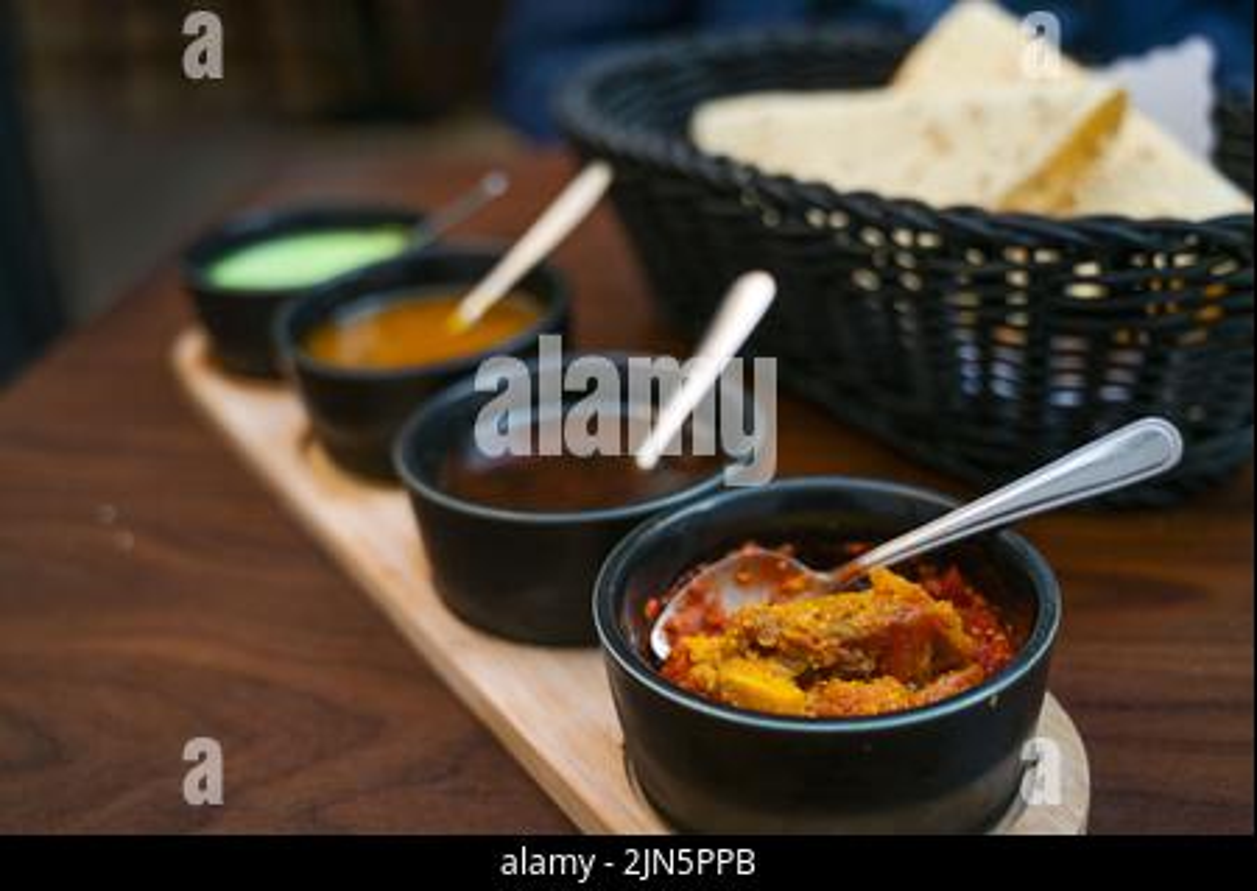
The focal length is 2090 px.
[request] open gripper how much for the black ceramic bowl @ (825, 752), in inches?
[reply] I'd put it at 3.6 inches.
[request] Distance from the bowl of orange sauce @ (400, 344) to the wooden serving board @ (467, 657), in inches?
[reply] About 5.7 inches, straight-line.
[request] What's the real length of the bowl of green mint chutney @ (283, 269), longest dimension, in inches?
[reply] My estimate is 3.3 inches.
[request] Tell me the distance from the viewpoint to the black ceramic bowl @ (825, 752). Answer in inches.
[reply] The depth is 16.2 inches.
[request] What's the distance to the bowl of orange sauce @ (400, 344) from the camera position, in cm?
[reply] Close to 63.1 centimeters.
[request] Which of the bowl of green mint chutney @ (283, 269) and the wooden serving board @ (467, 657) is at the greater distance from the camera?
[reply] Probably the bowl of green mint chutney.
